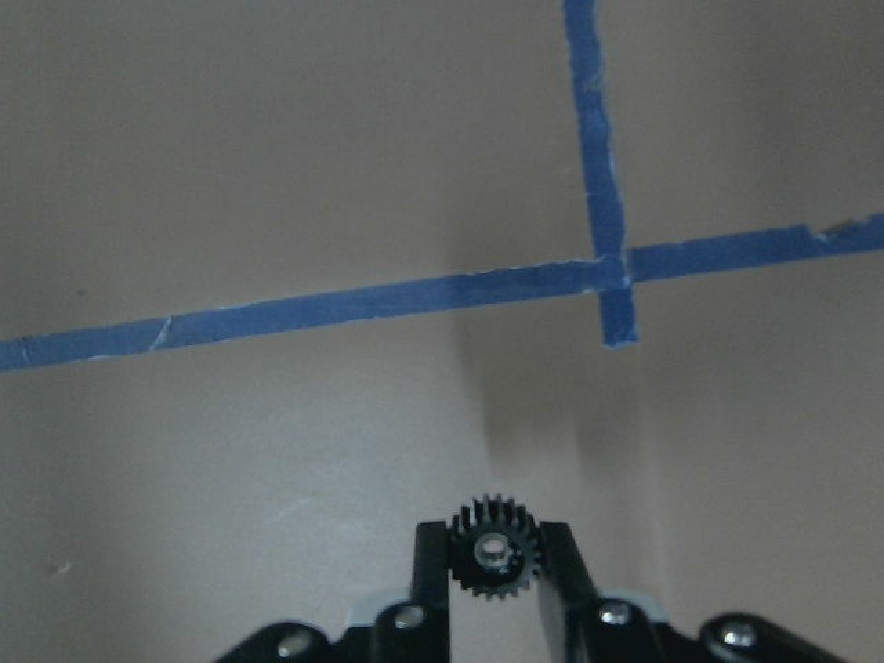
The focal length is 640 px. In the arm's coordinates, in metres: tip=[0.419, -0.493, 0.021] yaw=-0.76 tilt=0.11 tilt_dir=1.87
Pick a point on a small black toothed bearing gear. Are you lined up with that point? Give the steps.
Small black toothed bearing gear: at (495, 553)
Going straight down, the gripper lands at: (492, 562)
Offset right in the picture ≈ 0.002 m
Offset up in the picture ≈ 0.007 m
Picture right, in the arm's axes = (cos(yaw), sin(yaw)) = (cos(-0.76), sin(-0.76)) = (0.725, -0.689)
Picture up, in the arm's axes = (-sin(yaw), cos(yaw)) = (0.689, 0.725)
Move = offset right × picture right + offset up × picture up = 0.002 × (0.725, -0.689) + 0.007 × (0.689, 0.725) = (0.006, 0.004) m
Target = tip + move = (0.419, -0.493) + (0.006, 0.004) = (0.425, -0.489) m
Distance to move = √(0.006² + 0.004²) = 0.007 m
Lined up (within 0.02 m)? 0.007 < 0.02, so yes
